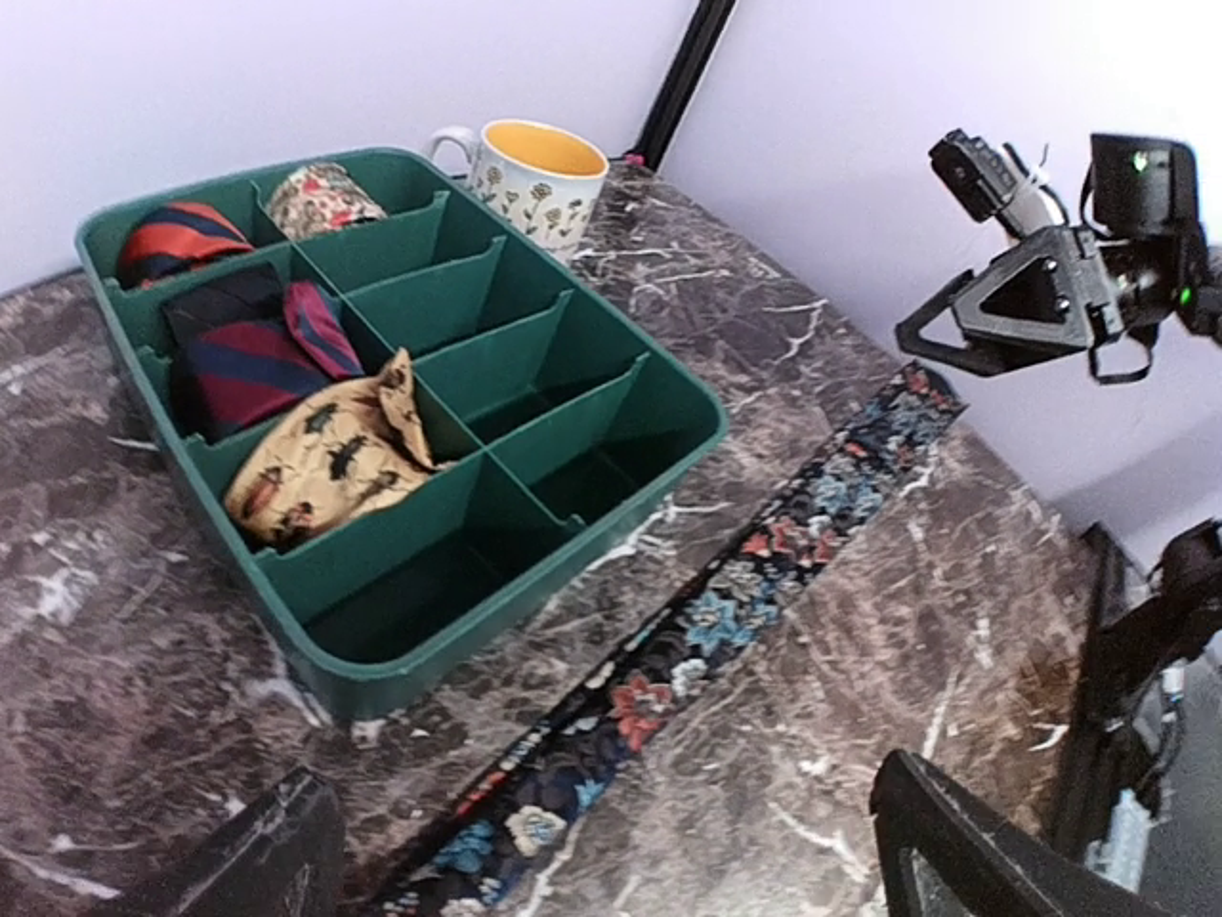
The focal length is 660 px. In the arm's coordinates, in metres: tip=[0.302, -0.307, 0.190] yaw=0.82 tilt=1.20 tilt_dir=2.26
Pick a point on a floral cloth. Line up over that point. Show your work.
Floral cloth: pixel (503, 830)
Where the gripper would land: (474, 895)
Offset right in the picture ~ 0.010 m
Offset up in the picture ~ 0.027 m
Picture right, in the arm's axes = (cos(yaw), sin(yaw)) = (cos(0.82), sin(0.82)) = (0.682, 0.731)
Picture up, in the arm's axes = (-sin(yaw), cos(yaw)) = (-0.731, 0.682)
Move = offset right * picture right + offset up * picture up = 0.010 * (0.682, 0.731) + 0.027 * (-0.731, 0.682) = (-0.013, 0.026) m
New position = tip + move = (0.302, -0.307) + (-0.013, 0.026) = (0.289, -0.281) m
Distance to move = sqrt((-0.013)**2 + 0.026**2) = 0.029 m
Lined up already (within 0.02 m)? 0.029 >= 0.02, so no
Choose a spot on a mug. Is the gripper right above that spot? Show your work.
Mug: pixel (541, 176)
Where the gripper would land: (474, 895)
Offset right in the picture ~ -0.018 m (measured in the arm's xy plane; from this camera angle, the point appears right of the landing spot)
Offset up in the picture ~ 0.352 m
Picture right, in the arm's axes = (cos(yaw), sin(yaw)) = (cos(0.82), sin(0.82)) = (0.682, 0.731)
Picture up, in the arm's axes = (-sin(yaw), cos(yaw)) = (-0.731, 0.682)
Move = offset right * picture right + offset up * picture up = -0.018 * (0.682, 0.731) + 0.352 * (-0.731, 0.682) = (-0.270, 0.227) m
New position = tip + move = (0.302, -0.307) + (-0.270, 0.227) = (0.032, -0.080) m
Distance to move = sqrt((-0.270)**2 + 0.227**2) = 0.353 m
Lined up (within 0.02 m)? 0.353 >= 0.02, so no
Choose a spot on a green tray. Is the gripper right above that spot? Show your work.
Green tray: pixel (566, 421)
Where the gripper would land: (474, 895)
Offset right in the picture ~ 0.019 m
Offset up in the picture ~ 0.214 m
Picture right, in the arm's axes = (cos(yaw), sin(yaw)) = (cos(0.82), sin(0.82)) = (0.682, 0.731)
Picture up, in the arm's axes = (-sin(yaw), cos(yaw)) = (-0.731, 0.682)
Move = offset right * picture right + offset up * picture up = 0.019 * (0.682, 0.731) + 0.214 * (-0.731, 0.682) = (-0.143, 0.160) m
New position = tip + move = (0.302, -0.307) + (-0.143, 0.160) = (0.159, -0.147) m
Distance to move = sqrt((-0.143)**2 + 0.160**2) = 0.215 m
Lined up (within 0.02 m)? 0.215 >= 0.02, so no
